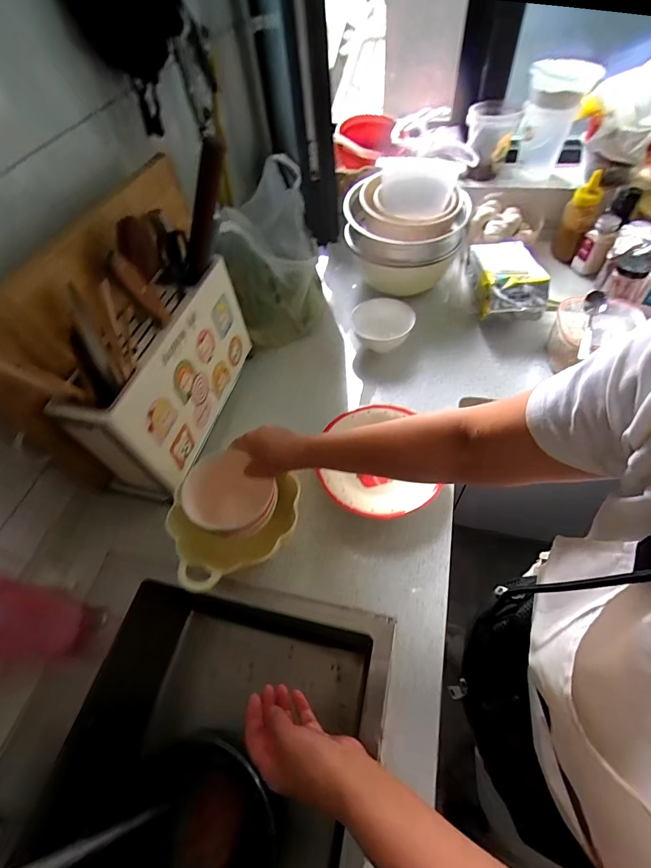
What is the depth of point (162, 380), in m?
0.583
